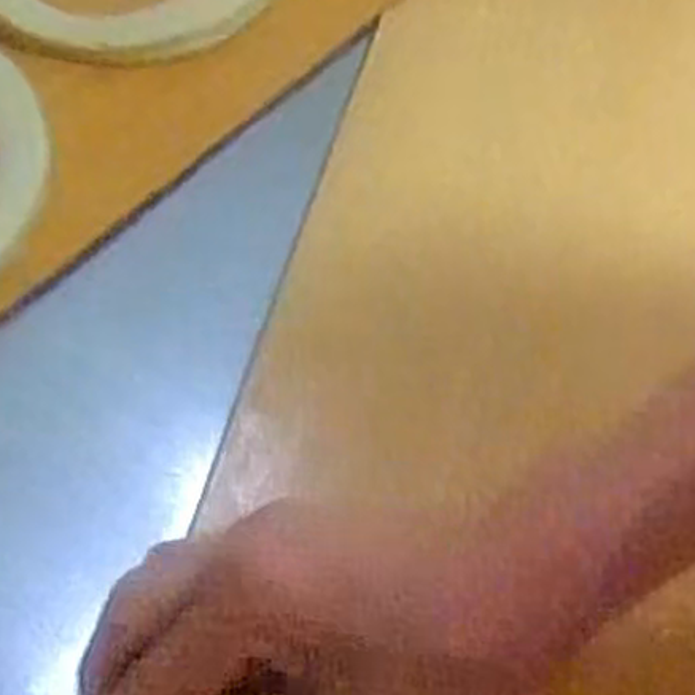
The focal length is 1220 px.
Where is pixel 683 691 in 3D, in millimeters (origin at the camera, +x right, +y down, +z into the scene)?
(105, 108, 389)

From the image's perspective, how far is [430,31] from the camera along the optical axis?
1.887 feet

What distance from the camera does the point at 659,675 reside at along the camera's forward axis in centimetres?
39.1

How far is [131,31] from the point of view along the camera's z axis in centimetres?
54.3

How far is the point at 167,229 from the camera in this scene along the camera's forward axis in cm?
48.1

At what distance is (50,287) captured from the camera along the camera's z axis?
463mm

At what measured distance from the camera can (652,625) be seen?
0.399 metres

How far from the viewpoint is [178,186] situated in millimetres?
492

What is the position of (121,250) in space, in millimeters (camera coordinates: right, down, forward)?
(-88, -38, 472)

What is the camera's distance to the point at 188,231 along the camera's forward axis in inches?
19.02

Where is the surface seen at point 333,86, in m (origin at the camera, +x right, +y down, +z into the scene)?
(-0.007, -0.111, 0.525)

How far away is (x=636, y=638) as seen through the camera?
1.303ft
